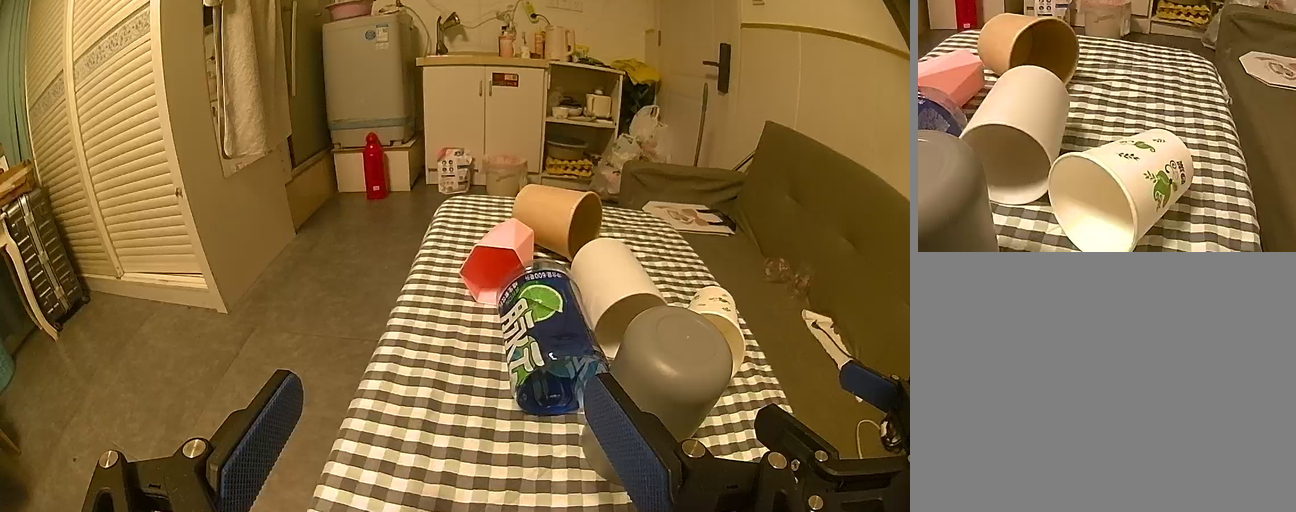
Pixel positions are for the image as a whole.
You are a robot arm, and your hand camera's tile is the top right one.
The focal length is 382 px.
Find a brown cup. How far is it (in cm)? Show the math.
Location: (1030, 47)
Opposite edges: (977, 41), (1079, 52)
Size in pixels = √((1079 - 977)² + (52 - 41)²) = 103 px
Actual size ≈ 11.4 cm
Depth = focal length × actual size / size in pixels = 382 × 11.4 / 103 = 42.3 cm
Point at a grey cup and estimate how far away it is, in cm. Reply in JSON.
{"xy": [928, 238], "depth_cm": 13.7}
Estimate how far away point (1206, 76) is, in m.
0.464
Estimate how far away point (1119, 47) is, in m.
0.521
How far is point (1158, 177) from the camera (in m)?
0.224
